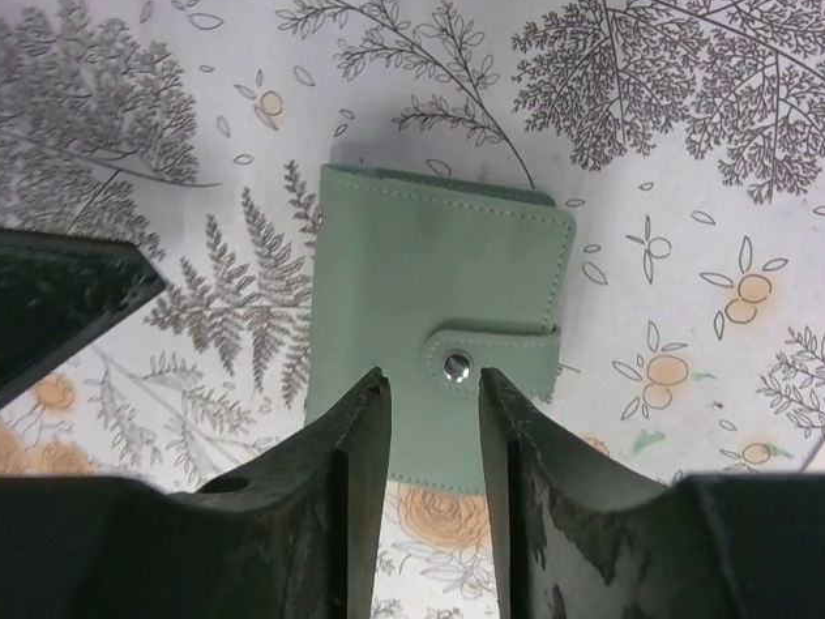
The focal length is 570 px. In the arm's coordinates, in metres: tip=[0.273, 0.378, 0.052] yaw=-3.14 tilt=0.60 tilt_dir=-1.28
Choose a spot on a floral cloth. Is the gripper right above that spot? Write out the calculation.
Floral cloth: pixel (729, 124)
Spot straight below the gripper: (454, 341)
Offset right in the image ~ 0.076 m
Offset up in the image ~ 0.065 m
Image right, in the arm's axes = (cos(yaw), sin(yaw)) = (cos(-3.14), sin(-3.14)) = (-1.000, -0.002)
Image up, in the arm's axes = (-sin(yaw), cos(yaw)) = (0.002, -1.000)
Move = offset right * image right + offset up * image up = 0.076 * (-1.000, -0.002) + 0.065 * (0.002, -1.000) = (-0.076, -0.065) m
Goal = tip + move = (0.273, 0.378) + (-0.076, -0.065) = (0.197, 0.313) m
Distance to move = sqrt((-0.076)**2 + (-0.065)**2) = 0.100 m
Lined up (within 0.02 m)? 0.100 >= 0.02, so no
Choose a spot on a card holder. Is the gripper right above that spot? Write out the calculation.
Card holder: pixel (434, 280)
Spot straight below the gripper: (454, 341)
Offset right in the image ~ -0.007 m
Offset up in the image ~ 0.019 m
Image right, in the arm's axes = (cos(yaw), sin(yaw)) = (cos(-3.14), sin(-3.14)) = (-1.000, -0.002)
Image up, in the arm's axes = (-sin(yaw), cos(yaw)) = (0.002, -1.000)
Move = offset right * image right + offset up * image up = -0.007 * (-1.000, -0.002) + 0.019 * (0.002, -1.000) = (0.007, -0.019) m
Goal = tip + move = (0.273, 0.378) + (0.007, -0.019) = (0.280, 0.359) m
Distance to move = sqrt(0.007**2 + (-0.019)**2) = 0.02025 m
Lined up (within 0.02 m)? 0.02025 >= 0.02, so no
